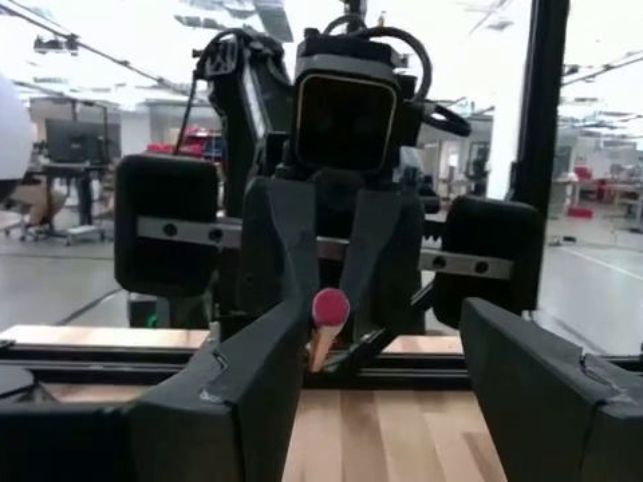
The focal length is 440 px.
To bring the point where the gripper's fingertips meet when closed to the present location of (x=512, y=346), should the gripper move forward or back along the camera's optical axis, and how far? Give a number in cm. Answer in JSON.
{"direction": "back", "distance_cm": 3.1}

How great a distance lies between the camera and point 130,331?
2.356ft

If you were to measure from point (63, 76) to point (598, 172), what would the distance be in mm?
6233

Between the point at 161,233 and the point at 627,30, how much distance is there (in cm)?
500.3

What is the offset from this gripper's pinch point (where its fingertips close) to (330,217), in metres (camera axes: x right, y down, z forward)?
(-0.014, -0.031, 0.091)

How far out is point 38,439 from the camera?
1.43 inches

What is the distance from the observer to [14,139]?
0.458m

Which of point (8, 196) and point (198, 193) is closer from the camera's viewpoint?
point (198, 193)

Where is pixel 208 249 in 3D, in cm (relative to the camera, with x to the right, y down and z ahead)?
(-5.5, 0.4, 21.7)

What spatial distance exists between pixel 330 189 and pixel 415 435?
1.202 ft

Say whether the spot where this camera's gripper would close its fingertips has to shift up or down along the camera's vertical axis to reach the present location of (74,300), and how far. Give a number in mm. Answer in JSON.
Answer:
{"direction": "down", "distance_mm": 434}

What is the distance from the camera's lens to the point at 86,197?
17.495ft

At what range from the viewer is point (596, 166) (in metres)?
4.836

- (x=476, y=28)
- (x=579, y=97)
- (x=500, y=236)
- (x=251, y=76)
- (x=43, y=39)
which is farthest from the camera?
(x=43, y=39)

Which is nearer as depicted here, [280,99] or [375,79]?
[375,79]

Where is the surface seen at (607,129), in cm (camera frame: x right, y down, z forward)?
(331.2, -129.7, 477.0)

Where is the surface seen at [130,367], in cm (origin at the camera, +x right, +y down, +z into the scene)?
(-24.9, 16.6, 58.4)

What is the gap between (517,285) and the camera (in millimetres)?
184

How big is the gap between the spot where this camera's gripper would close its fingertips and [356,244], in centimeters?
7.0

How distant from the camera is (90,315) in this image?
3189 mm

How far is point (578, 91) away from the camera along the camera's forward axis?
171.34 inches

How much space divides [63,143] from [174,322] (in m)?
4.366

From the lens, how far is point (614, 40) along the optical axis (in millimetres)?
3918

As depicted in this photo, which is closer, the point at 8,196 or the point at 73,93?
the point at 8,196

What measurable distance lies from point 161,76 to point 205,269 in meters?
5.309

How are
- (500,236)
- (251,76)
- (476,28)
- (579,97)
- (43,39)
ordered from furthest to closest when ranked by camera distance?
(43,39) > (579,97) > (476,28) > (251,76) > (500,236)

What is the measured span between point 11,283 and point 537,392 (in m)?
4.574
